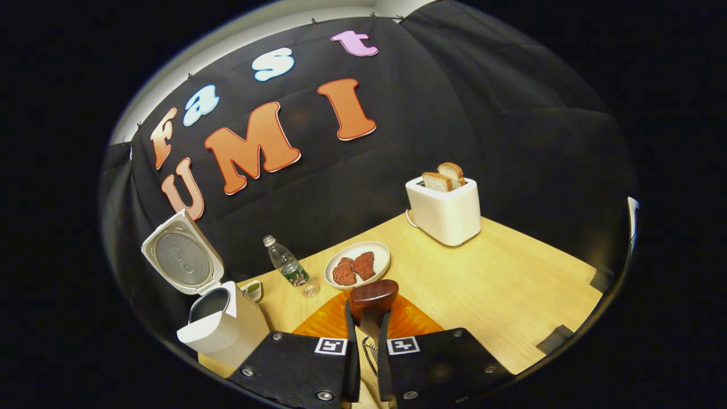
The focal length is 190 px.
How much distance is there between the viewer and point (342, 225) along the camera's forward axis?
2.451ft

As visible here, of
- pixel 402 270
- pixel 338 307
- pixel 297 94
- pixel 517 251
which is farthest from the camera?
pixel 297 94

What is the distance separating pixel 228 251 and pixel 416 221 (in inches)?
33.11

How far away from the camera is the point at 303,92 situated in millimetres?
539

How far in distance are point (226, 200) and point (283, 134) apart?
15.24 inches

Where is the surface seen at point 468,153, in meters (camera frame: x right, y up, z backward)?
(0.487, 0.296, -0.735)

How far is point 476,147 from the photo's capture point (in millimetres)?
707

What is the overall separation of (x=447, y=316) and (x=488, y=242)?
0.229m

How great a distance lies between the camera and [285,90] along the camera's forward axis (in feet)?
1.689

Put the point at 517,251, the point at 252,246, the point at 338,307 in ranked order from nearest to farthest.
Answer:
1. the point at 338,307
2. the point at 517,251
3. the point at 252,246

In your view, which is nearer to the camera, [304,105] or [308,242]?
[304,105]

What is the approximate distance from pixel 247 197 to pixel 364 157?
0.506m

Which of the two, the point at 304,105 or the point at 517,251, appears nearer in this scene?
the point at 517,251

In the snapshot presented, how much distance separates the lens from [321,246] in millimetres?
754

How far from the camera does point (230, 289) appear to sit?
32.2cm

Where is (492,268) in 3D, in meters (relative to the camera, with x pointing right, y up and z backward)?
(0.259, -0.141, -0.289)

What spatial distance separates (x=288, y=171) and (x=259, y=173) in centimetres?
12.3

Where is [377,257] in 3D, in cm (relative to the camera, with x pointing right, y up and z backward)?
(3.4, -15.8, -50.4)

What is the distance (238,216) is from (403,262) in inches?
26.37

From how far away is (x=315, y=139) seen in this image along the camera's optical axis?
2.025 feet

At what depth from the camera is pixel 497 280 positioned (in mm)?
255

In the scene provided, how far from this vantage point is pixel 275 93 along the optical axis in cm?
50.8

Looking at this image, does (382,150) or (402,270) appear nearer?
(402,270)
